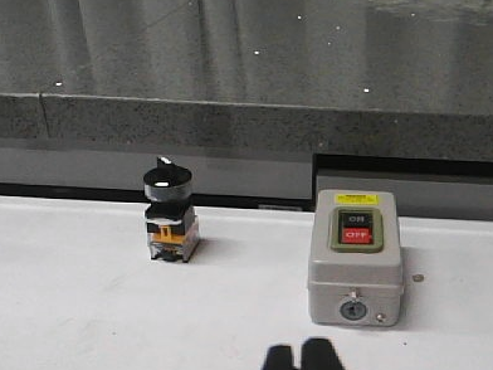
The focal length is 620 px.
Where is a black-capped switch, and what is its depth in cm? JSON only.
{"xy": [170, 214], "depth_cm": 44.0}
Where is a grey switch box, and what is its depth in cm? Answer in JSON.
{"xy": [357, 256], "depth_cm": 37.8}
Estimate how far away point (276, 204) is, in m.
0.543
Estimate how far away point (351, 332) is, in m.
0.392
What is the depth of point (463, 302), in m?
0.420
